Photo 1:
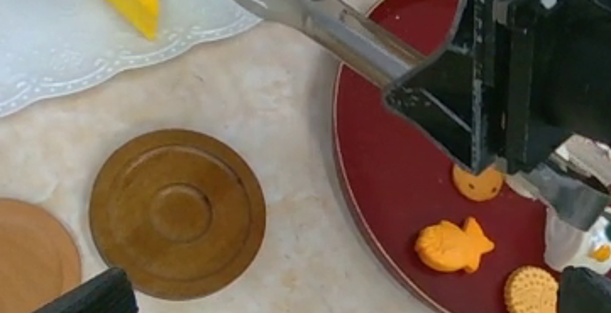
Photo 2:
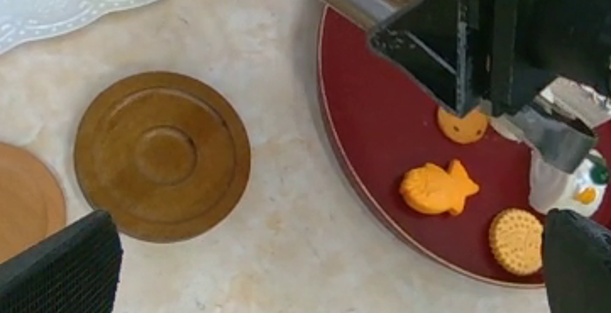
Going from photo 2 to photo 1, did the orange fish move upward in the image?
no
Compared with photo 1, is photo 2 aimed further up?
no
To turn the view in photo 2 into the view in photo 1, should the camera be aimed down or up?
up
